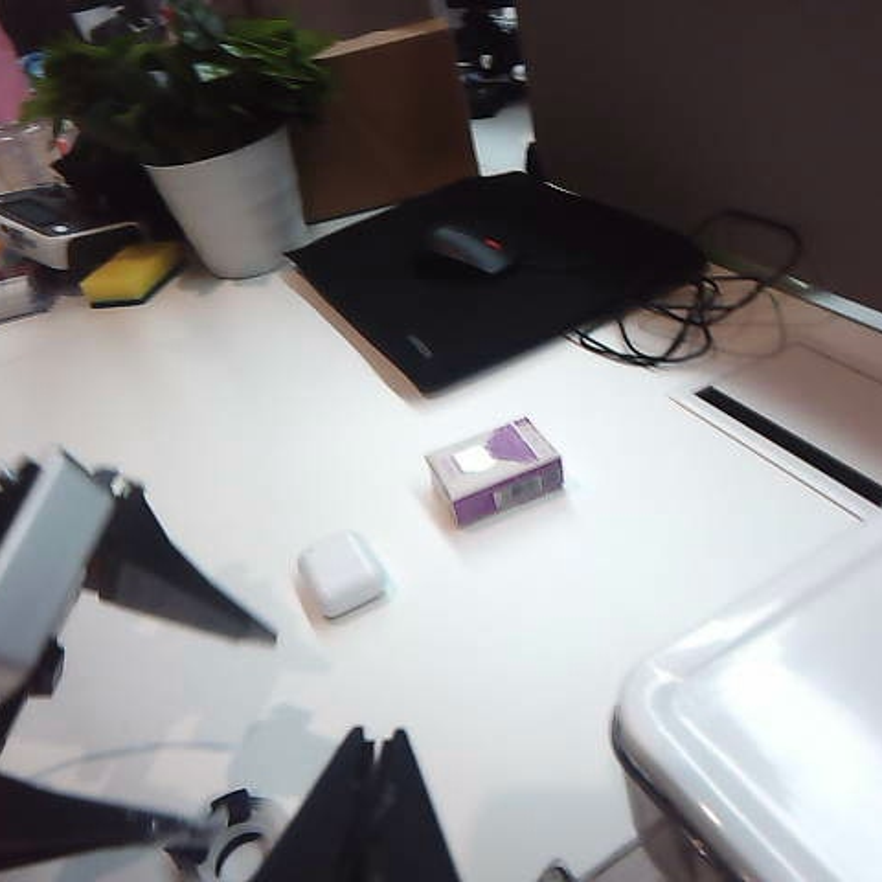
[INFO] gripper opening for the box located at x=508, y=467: 5 centimeters
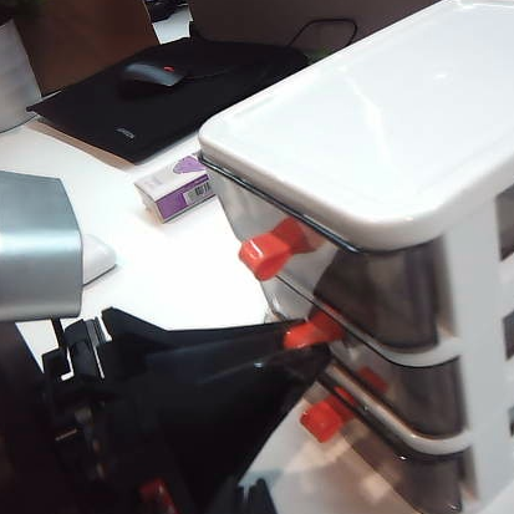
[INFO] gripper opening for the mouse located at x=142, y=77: 4 centimeters
